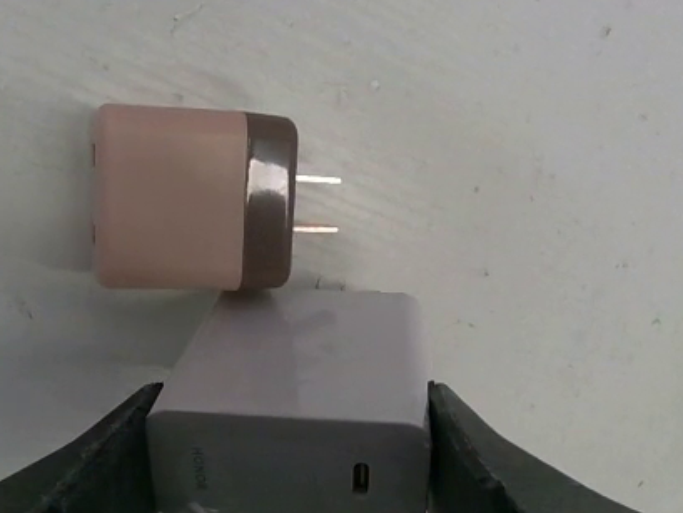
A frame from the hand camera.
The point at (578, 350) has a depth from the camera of 23.9 centimetres.
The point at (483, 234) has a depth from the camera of 21.2 centimetres.
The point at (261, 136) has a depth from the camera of 14.7 centimetres.
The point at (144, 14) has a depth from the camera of 15.7 centimetres.
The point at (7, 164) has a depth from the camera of 14.9 centimetres.
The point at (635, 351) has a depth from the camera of 25.3 centimetres.
